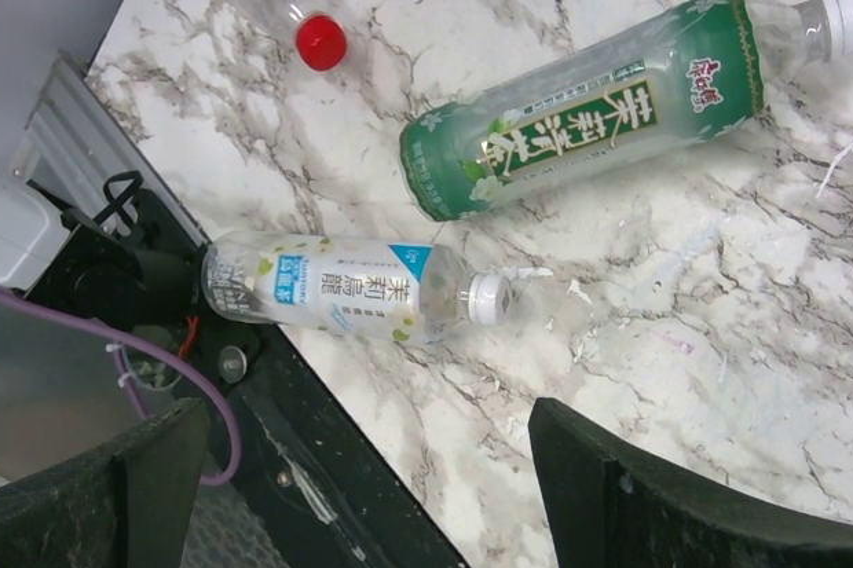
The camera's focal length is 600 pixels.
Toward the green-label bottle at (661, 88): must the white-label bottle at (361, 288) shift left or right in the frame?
Right.
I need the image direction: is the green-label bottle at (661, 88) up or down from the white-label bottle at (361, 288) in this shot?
Up.
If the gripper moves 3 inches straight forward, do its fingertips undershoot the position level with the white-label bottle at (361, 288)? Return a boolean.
True
